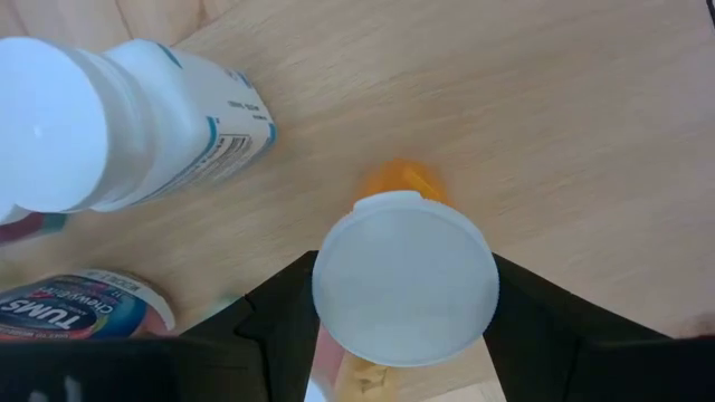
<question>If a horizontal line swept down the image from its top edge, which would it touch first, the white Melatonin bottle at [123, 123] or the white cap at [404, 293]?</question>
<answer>the white Melatonin bottle</answer>
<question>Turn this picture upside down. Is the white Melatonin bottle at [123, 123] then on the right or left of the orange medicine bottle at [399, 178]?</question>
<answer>right</answer>
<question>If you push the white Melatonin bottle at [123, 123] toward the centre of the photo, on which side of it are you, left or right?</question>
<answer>left</answer>
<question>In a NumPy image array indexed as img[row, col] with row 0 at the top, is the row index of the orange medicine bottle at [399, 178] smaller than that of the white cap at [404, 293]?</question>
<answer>yes</answer>
